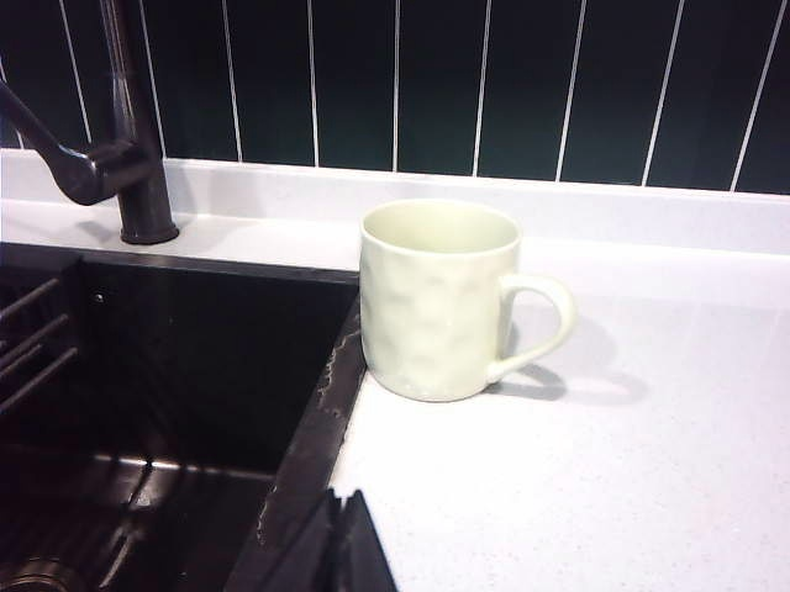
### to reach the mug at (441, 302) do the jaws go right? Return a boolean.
true

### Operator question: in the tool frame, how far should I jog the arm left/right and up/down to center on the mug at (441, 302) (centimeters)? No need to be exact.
right: 2 centimeters, then down: 7 centimeters

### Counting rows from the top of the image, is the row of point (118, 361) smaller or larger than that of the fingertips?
smaller

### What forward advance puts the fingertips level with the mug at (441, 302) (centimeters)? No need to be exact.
17 centimeters

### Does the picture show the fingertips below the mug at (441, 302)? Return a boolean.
true

